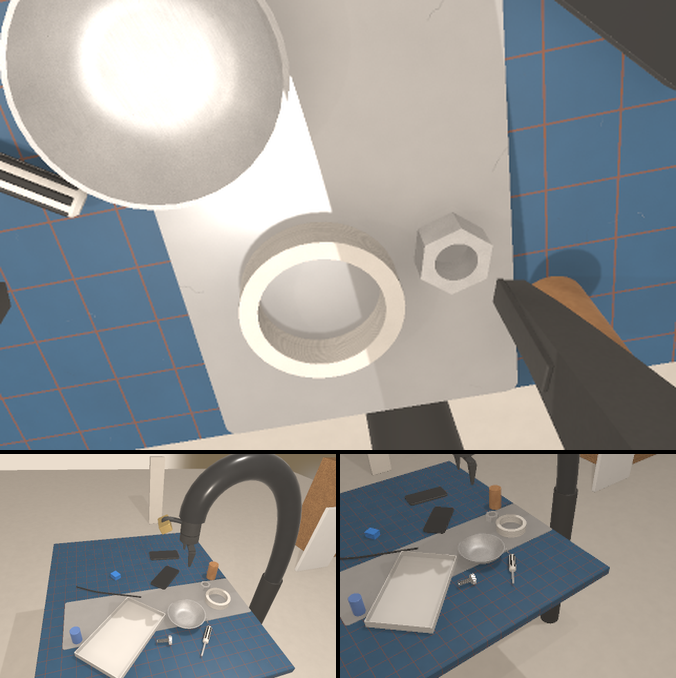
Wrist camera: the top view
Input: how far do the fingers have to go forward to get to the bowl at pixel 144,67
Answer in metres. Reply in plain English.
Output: Projected onto the approach axis, the distance from the fingertips to the bowl at pixel 144,67 comes to 0.229 metres.
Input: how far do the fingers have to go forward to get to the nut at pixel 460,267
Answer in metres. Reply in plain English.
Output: Projected onto the approach axis, the distance from the fingertips to the nut at pixel 460,267 comes to 0.224 metres.
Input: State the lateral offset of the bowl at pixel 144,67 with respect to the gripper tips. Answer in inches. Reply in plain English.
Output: I need to move sideways to line up with the bowl at pixel 144,67, and the move is 2.4 inches to the left.
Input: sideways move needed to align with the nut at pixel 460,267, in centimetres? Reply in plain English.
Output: Measured left/right from the fingertips, the nut at pixel 460,267 sits 11.7 centimetres to the right.
